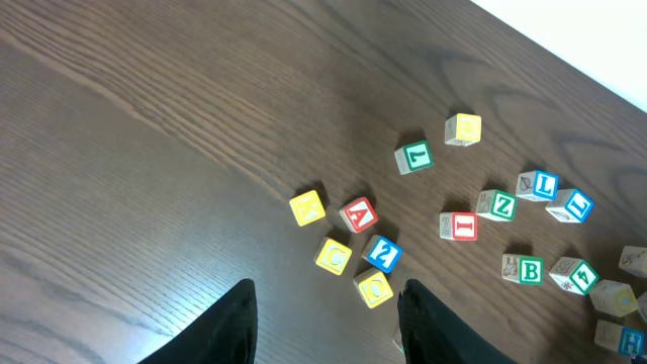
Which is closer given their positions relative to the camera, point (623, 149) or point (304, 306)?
point (304, 306)

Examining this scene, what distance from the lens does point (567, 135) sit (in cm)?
42.9

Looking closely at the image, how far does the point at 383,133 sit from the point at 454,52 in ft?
0.48

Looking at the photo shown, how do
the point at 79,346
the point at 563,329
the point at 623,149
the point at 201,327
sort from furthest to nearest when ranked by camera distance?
the point at 623,149 → the point at 563,329 → the point at 79,346 → the point at 201,327

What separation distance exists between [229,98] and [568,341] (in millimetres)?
506

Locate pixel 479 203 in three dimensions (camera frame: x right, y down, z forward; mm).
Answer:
(188, 26, 399)

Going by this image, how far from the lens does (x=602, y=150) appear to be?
1.423ft

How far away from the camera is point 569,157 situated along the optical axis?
427 millimetres

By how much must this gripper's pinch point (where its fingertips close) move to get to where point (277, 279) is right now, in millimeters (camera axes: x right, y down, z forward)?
(-53, 75, 271)

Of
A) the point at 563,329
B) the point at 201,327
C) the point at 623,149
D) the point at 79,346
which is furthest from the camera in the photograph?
the point at 623,149

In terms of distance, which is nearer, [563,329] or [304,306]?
[304,306]

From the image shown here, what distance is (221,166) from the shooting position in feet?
1.22

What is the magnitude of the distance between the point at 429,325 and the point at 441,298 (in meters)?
0.36

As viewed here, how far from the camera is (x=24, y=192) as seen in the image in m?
0.34

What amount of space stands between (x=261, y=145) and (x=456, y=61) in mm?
270

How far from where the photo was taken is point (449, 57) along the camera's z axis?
0.42 m

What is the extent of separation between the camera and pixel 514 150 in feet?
1.37

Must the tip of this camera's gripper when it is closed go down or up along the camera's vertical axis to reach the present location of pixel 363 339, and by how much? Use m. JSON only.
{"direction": "down", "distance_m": 0.144}

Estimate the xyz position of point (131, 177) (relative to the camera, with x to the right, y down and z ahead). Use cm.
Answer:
(-21.3, -0.5, 35.8)

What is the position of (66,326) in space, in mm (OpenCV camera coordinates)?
(-269, 149, 337)

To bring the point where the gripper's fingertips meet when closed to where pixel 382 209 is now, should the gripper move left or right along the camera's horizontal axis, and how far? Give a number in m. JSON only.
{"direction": "right", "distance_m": 0.068}

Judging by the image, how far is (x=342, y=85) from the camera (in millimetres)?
398

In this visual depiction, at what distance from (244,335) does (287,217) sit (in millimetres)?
290

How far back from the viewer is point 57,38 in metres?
0.36

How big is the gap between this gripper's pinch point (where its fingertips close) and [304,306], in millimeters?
293

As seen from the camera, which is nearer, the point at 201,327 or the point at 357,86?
the point at 201,327

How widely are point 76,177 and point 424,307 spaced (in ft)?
1.32
